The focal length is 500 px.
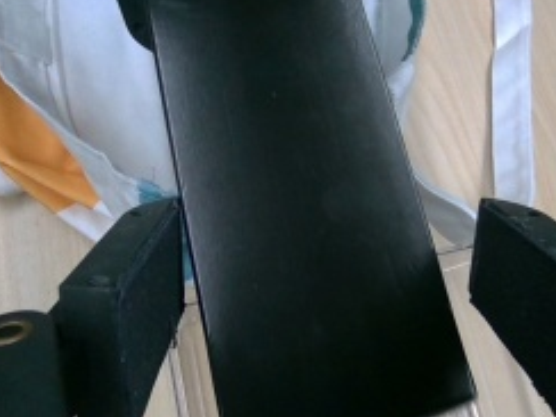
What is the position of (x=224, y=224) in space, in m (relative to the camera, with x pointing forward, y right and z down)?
(0.098, -0.011, 0.003)

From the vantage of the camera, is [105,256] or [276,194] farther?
[276,194]

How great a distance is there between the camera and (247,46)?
0.107 metres

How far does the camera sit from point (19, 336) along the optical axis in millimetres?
64

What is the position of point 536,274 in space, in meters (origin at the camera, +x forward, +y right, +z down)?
(0.077, 0.041, 0.010)

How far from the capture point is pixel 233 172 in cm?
10.1

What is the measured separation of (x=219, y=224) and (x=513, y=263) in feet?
0.177

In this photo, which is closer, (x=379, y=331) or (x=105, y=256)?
(x=105, y=256)

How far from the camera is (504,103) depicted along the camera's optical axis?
31.6 cm

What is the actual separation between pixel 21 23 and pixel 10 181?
74mm

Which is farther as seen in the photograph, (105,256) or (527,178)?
(527,178)

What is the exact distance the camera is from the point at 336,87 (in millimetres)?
106

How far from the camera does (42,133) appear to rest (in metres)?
0.243

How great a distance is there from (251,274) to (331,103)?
0.040 meters

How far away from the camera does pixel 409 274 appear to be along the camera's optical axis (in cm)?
9.7

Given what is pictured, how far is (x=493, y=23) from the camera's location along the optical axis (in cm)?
34.5

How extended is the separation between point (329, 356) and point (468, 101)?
275mm
